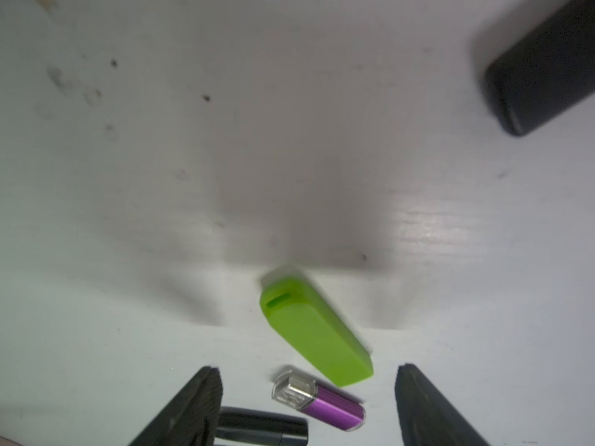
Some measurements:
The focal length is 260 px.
pre-approach TCP alignment for the black drive at (264, 429) - 1.0in left, then 2.7in down.
jaw tips to the black drive at (264, 429) forward along the gripper's pointing direction - 0.8in.
fingers to the purple drive at (320, 403) forward along the gripper's pointing direction - 0.6in.
